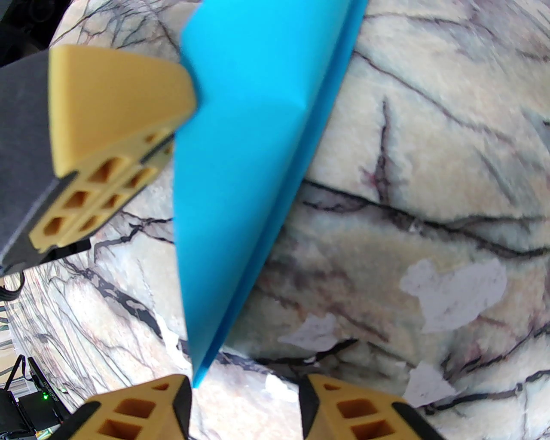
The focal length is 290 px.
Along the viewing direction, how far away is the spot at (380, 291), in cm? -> Around 7.9cm.
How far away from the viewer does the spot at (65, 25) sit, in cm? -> Estimated at 20.2cm.
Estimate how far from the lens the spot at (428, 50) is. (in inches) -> Close to 2.5in.
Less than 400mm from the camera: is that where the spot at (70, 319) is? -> Yes
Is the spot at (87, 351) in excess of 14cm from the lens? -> Yes
